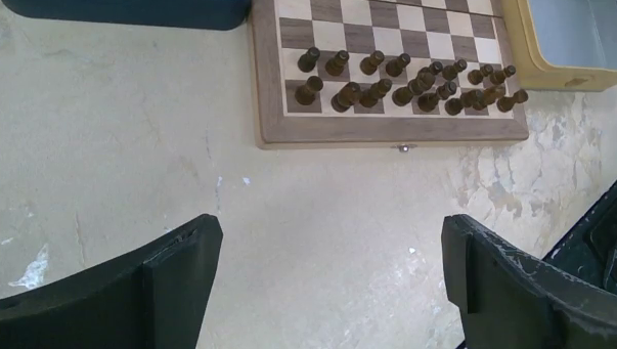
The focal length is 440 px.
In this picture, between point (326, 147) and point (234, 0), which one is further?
point (326, 147)

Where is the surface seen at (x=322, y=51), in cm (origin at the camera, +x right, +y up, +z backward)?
(1.4, 11.1, -39.4)

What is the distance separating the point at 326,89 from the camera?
1.275 feet

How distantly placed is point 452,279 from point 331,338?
0.250 m

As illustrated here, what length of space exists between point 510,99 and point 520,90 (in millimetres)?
15

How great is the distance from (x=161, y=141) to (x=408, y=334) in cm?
26.8

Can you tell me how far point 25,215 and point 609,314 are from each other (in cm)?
35.7

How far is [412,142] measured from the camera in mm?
415

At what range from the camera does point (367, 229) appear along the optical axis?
400 mm

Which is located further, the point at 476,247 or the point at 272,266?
the point at 272,266

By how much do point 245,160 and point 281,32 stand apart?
11.7 cm

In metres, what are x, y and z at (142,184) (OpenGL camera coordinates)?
(-0.125, -0.007, -0.354)

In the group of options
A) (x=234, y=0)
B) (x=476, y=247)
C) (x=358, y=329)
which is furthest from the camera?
(x=358, y=329)

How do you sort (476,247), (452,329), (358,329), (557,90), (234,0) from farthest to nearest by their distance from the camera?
(557,90) > (452,329) > (358,329) > (234,0) > (476,247)

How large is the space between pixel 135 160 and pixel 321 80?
0.165 meters

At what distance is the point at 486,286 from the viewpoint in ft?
0.345

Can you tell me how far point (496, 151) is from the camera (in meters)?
0.462

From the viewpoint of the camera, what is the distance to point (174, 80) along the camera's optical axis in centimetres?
37.6

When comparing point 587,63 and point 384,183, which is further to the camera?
point 587,63

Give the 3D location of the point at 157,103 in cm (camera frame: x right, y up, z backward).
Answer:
(-12.1, 5.8, -36.9)

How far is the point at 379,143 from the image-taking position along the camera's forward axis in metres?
0.402

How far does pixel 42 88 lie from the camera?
0.347 meters

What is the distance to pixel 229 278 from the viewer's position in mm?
358
